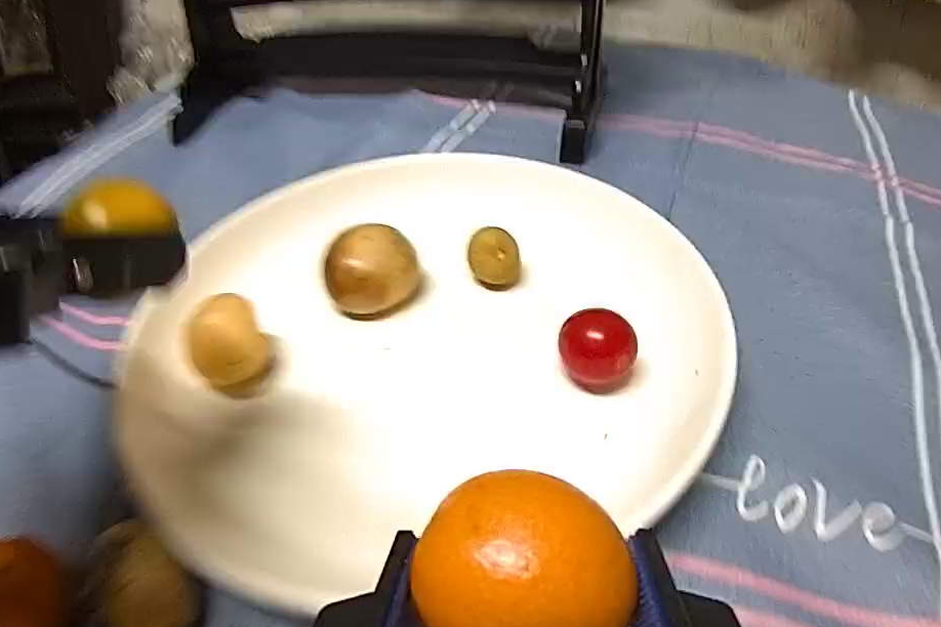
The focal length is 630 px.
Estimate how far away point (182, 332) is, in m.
0.260
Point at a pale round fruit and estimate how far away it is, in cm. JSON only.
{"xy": [370, 267], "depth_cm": 26.7}
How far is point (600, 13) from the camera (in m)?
0.383
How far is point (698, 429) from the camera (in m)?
0.210
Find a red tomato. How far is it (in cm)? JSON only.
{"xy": [598, 342], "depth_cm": 23.9}
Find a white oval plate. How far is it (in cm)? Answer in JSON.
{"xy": [284, 495], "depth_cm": 22.0}
